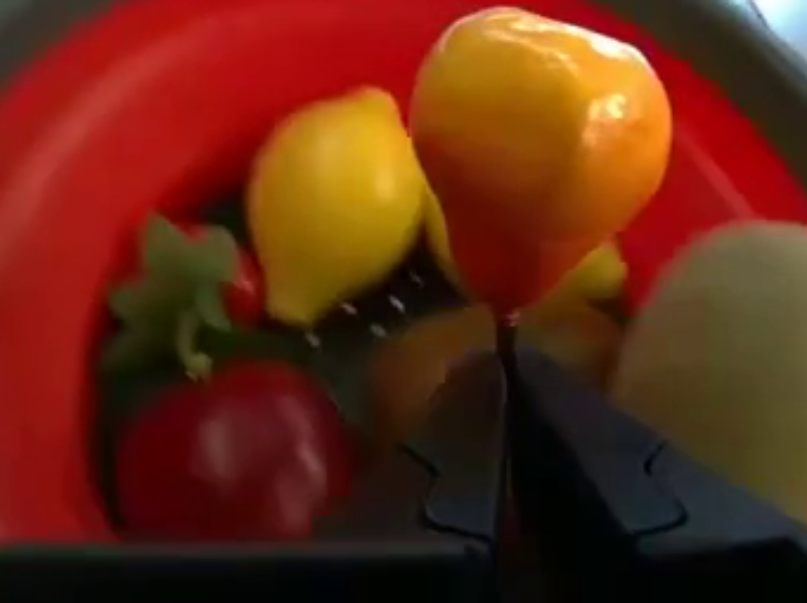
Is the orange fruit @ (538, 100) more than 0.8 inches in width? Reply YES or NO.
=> YES
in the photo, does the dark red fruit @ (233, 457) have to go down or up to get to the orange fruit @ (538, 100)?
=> up
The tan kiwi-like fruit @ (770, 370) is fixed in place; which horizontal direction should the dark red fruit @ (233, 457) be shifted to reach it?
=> right
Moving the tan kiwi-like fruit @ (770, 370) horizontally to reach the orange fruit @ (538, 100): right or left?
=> left
